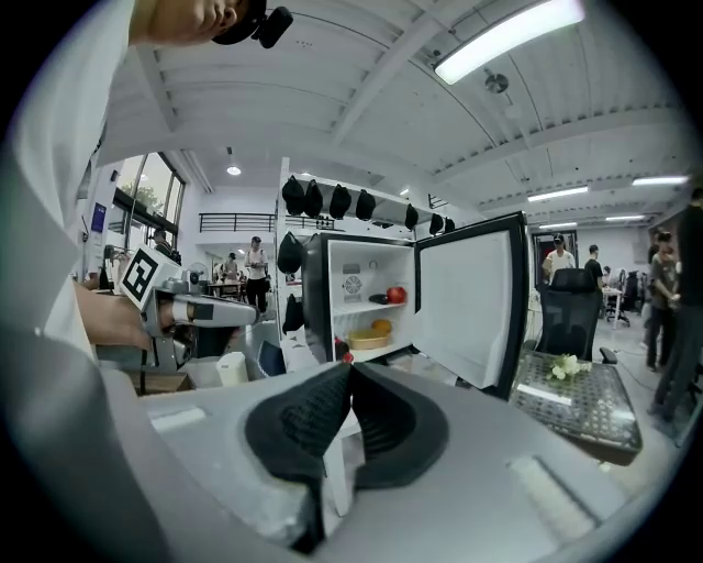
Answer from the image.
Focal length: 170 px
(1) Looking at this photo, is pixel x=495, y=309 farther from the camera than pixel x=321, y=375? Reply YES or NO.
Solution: YES.
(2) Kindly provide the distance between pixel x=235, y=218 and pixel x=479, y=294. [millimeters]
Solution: 7175
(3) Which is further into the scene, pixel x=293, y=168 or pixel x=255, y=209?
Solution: pixel x=255, y=209
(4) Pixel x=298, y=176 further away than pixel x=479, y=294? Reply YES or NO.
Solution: YES.
